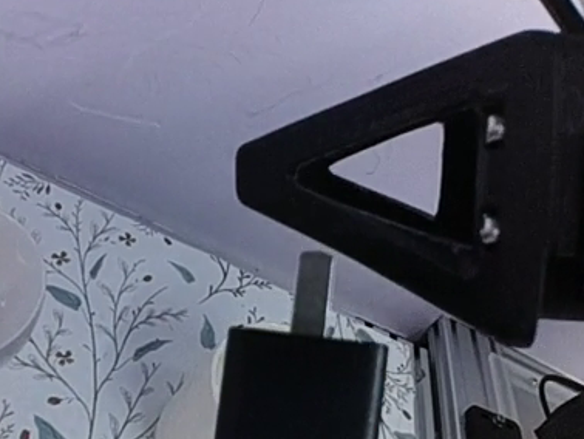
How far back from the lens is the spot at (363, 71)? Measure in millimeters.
I'd say 413 mm.
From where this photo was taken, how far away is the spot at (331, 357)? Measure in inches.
It's roughly 4 in from the lens.
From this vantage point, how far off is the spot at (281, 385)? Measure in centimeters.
About 9 cm from the camera.
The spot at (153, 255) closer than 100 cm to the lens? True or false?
true
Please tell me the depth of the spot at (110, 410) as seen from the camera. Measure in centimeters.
Estimated at 30 cm.
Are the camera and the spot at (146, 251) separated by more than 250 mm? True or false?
true
